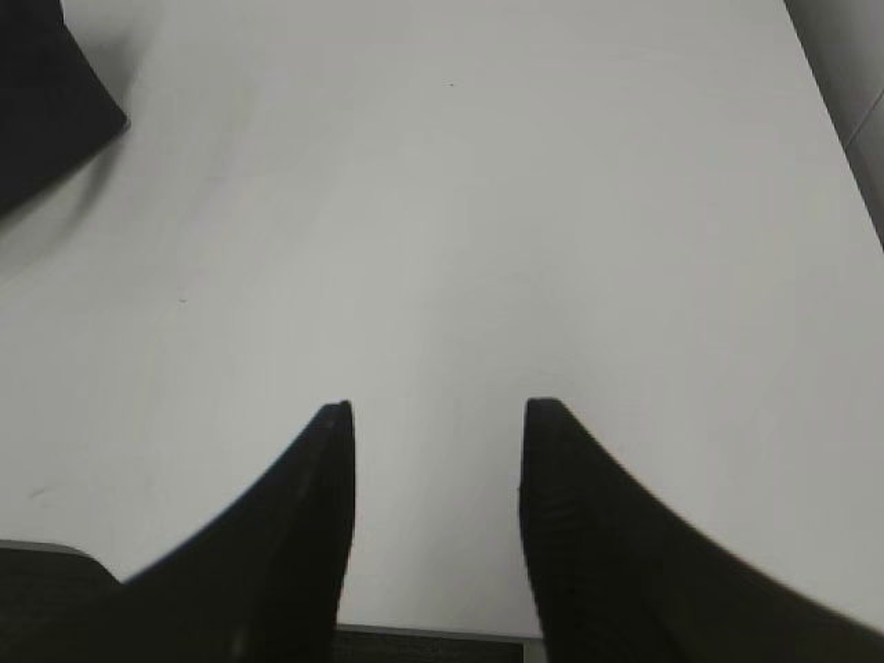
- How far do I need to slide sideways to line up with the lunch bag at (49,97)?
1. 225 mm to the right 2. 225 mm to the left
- 2. 225 mm to the left
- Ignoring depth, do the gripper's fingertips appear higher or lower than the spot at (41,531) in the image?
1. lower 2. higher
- 2. higher
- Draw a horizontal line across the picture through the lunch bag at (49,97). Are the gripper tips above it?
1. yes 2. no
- 2. no
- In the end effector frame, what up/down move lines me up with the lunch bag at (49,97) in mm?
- 18 mm up
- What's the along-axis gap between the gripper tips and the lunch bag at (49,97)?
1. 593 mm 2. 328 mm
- 2. 328 mm
